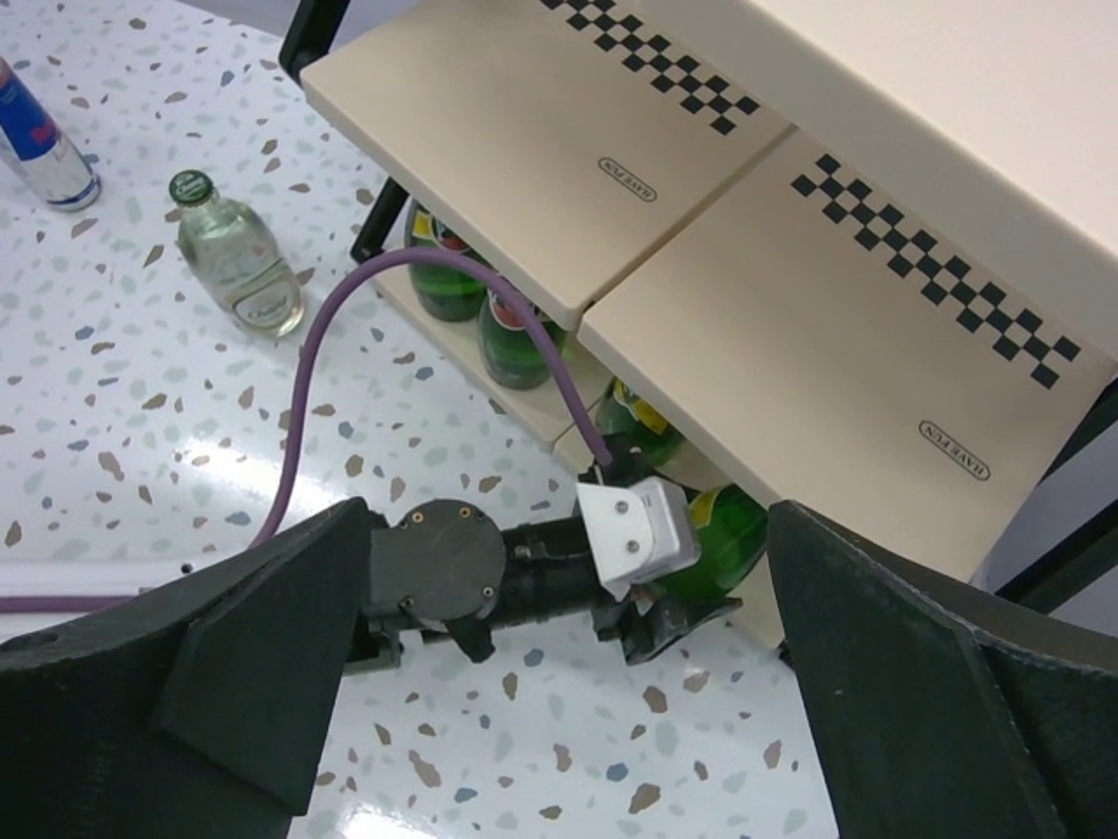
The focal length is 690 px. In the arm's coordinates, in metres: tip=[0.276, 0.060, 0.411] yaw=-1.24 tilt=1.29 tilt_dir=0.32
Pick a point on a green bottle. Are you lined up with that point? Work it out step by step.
Green bottle: at (622, 411)
Where the gripper would land, going straight down: (537, 665)
Offset right in the picture ~ 0.052 m
Offset up in the picture ~ 0.154 m
Picture right, in the arm's axes = (cos(yaw), sin(yaw)) = (cos(-1.24), sin(-1.24)) = (0.325, -0.946)
Picture up, in the arm's axes = (-sin(yaw), cos(yaw)) = (0.946, 0.325)
Move = offset right * picture right + offset up * picture up = 0.052 * (0.325, -0.946) + 0.154 * (0.946, 0.325) = (0.163, 0.001) m
Target = tip + move = (0.276, 0.060) + (0.163, 0.001) = (0.439, 0.061) m
Length of the move = sqrt(0.163**2 + 0.001**2) = 0.163 m
Lined up (within 0.02 m)? 0.163 >= 0.02, so no
